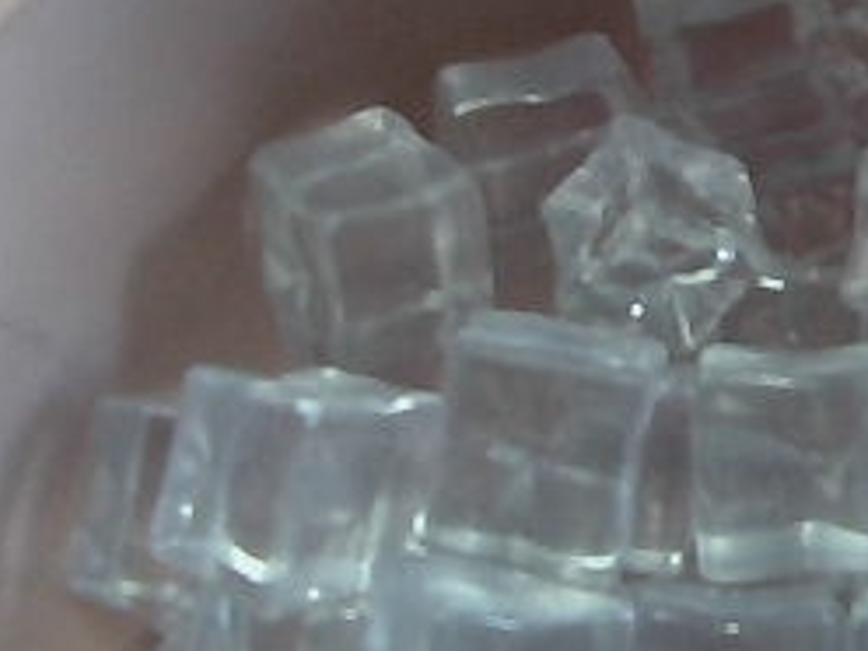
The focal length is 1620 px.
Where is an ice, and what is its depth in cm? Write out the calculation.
Pixel: (369, 215)
Endpoints: (356, 115), (392, 378)
Span in the image = sqrt((392 - 356)^2 + (378 - 115)^2) = 265 px
Actual span ≈ 3.2 cm
Distance from the camera = focal length * actual span / span in the image = 1620 * 3.2 / 265 = 19.6 cm
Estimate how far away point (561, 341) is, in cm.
17.7
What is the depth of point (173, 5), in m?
0.151
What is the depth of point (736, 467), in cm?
17.4
